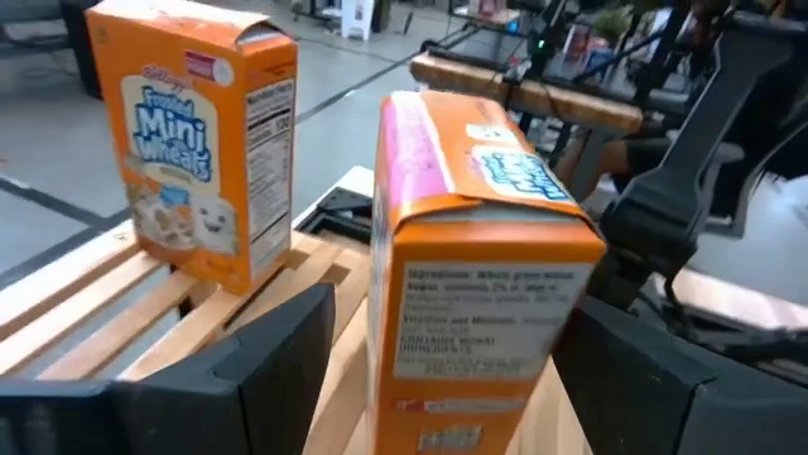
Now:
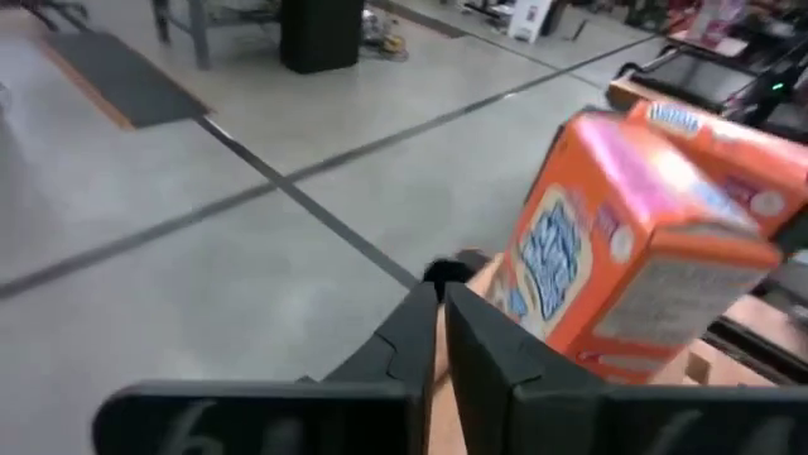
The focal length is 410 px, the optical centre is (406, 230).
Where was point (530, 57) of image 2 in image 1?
[368, 54]
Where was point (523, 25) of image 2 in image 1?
[353, 25]
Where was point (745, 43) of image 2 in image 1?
[517, 12]
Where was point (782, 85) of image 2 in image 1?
[543, 42]
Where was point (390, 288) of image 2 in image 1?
hidden
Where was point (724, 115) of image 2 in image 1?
[507, 74]
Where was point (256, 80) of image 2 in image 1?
[56, 117]
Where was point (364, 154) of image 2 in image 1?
hidden
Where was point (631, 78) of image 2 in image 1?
[430, 53]
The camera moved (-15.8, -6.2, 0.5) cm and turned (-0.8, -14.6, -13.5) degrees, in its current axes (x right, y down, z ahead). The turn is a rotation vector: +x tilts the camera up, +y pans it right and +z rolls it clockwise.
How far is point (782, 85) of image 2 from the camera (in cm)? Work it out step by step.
Same point in image 1: (543, 42)
Lens distortion: small
With the camera's turn undone = (543, 42) rotated by (0.8, 14.6, 13.5) degrees = (724, 63)
Disparity in x = 724 - 782 = -58 px
Pixels from centre = 724 - 406 = 318 px
Depth = (focal length * move right - pixels from centre * move ahead) / disparity = (410 * (-15.8) - 318 * 0.5) / (-58) = (-6478 - 159) / (-58) = -6637 / (-58) = 114.4 cm
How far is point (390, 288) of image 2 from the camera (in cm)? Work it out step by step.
Same point in image 1: hidden, so can't triangulate
Depth ≈ 154.6 cm
